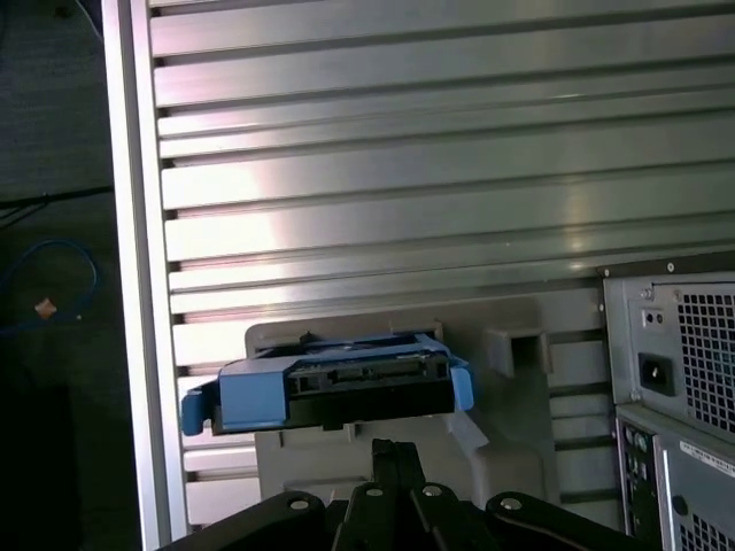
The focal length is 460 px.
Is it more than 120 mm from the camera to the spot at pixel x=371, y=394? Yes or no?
yes
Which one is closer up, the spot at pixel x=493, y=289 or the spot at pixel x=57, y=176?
the spot at pixel x=493, y=289
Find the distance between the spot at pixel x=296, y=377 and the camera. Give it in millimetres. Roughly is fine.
186 mm
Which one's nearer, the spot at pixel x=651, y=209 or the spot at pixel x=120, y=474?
the spot at pixel x=651, y=209
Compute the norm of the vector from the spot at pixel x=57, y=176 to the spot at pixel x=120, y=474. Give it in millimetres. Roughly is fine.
805 mm
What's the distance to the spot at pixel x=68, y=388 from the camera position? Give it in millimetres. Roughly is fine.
1174 mm
